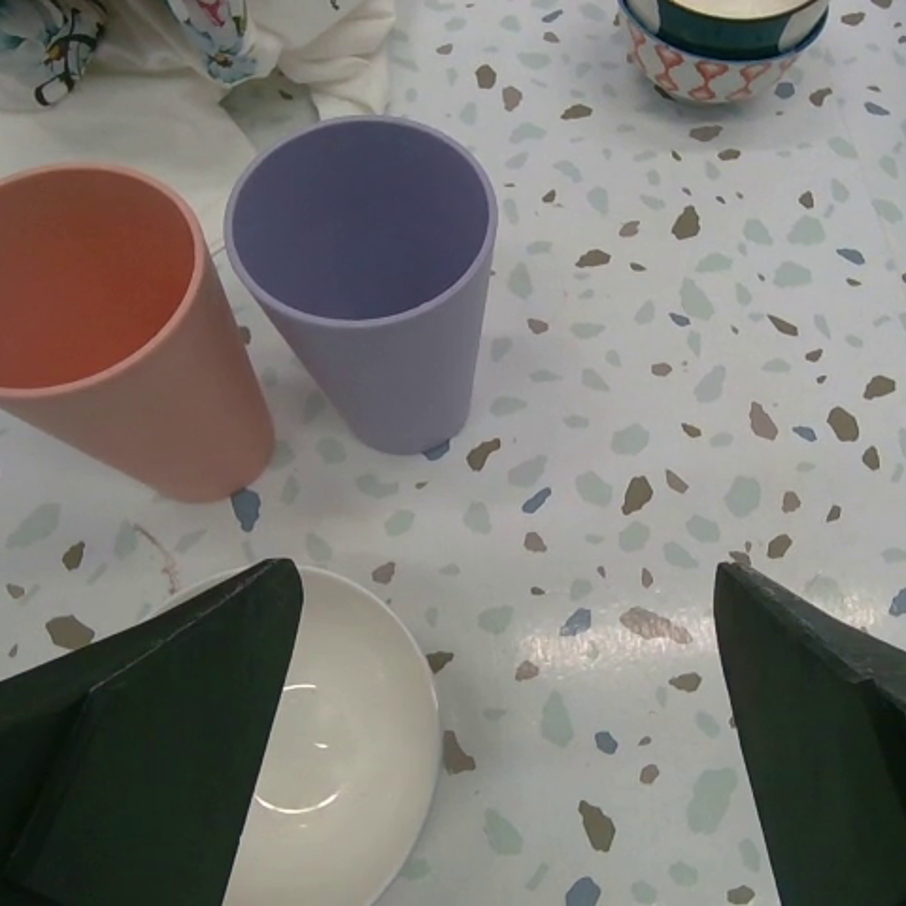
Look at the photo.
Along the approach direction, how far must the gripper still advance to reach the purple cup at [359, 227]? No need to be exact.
18 centimetres

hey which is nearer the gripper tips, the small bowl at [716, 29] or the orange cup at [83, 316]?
the orange cup

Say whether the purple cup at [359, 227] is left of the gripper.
yes

